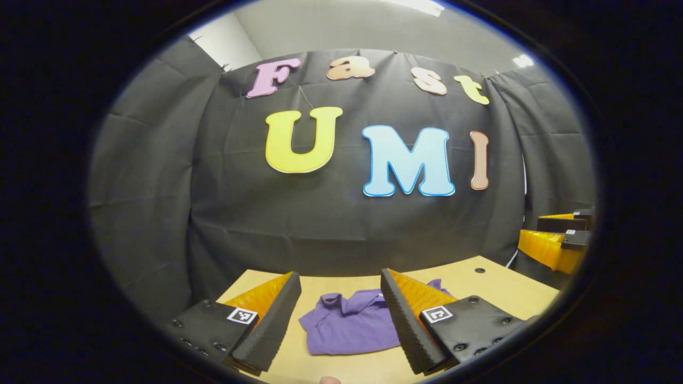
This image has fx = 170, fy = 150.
**What's the distance from my viewpoint to the point at <375, 305> (centimetres)?**
42.4 cm

**What's the camera's distance to the point at <327, 307> (centimetres)?**
42.4 cm

**Please report the distance between the lens and the black cloth wall seen at <331, 224>. (in centimetres)**
66.5 cm

**Work out how far the purple collared garment seen at <349, 322> is from the camera's viewpoint. (in centimetres)**
34.9 cm

**Tell me the distance between the black cloth wall seen at <331, 224> and the purple collared garment seen at <349, 322>. (in centimetres)**
42.3 cm

**So how far away from us is the point at <241, 213> in this picture (centimetres)?**
68.7 cm

**Estimate how far from the lens the point at <454, 197> is. (in centimetres)**
64.8 cm

